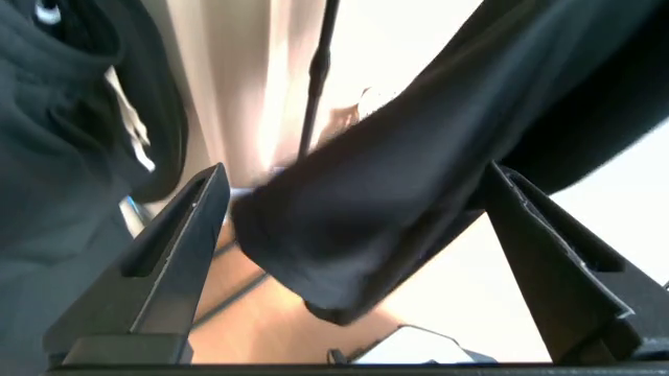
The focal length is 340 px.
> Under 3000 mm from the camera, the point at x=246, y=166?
Yes
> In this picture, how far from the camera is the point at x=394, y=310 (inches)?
Depth: 47.1 in.
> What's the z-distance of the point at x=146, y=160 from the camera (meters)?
Approximately 0.451 m.
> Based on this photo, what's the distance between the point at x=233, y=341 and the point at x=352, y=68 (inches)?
I get 35.9 in.
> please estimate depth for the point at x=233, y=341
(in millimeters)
Its depth is about 1073 mm.
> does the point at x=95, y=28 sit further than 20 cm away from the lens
Yes
